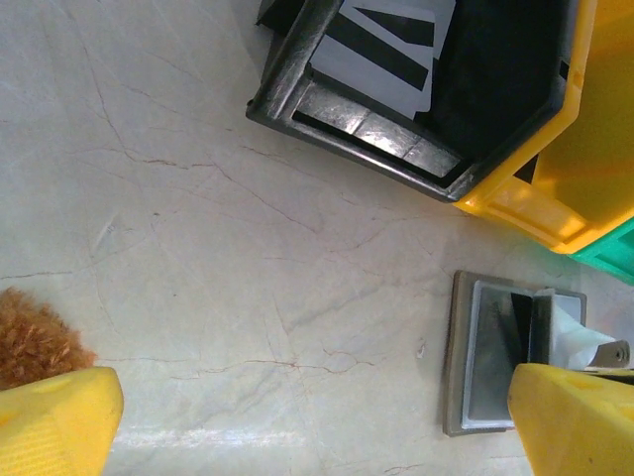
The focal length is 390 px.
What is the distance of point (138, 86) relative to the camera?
0.156 m

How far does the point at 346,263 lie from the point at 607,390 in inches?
5.53

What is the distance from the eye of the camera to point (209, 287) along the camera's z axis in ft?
0.565

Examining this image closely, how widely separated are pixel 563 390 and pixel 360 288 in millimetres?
140

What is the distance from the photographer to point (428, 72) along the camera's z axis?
8.59 inches

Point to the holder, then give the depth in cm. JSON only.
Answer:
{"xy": [485, 358], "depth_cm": 25.8}

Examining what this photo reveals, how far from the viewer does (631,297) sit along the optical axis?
0.383m

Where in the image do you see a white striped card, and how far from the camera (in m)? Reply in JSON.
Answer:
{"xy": [386, 41], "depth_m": 0.203}

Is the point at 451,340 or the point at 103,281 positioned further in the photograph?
the point at 451,340

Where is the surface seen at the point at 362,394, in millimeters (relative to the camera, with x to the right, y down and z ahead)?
(28, 86, 216)

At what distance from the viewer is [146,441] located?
0.525 ft

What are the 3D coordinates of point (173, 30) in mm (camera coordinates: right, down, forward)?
(-58, -88, 162)

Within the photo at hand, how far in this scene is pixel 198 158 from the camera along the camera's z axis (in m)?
0.168

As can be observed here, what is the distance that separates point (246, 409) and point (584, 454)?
14.4 centimetres

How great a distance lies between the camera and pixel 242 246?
0.179 metres

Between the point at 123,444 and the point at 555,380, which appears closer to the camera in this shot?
the point at 555,380

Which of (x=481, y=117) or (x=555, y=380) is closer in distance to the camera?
(x=555, y=380)

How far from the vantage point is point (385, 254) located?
0.222 metres

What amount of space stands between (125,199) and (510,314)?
0.832ft
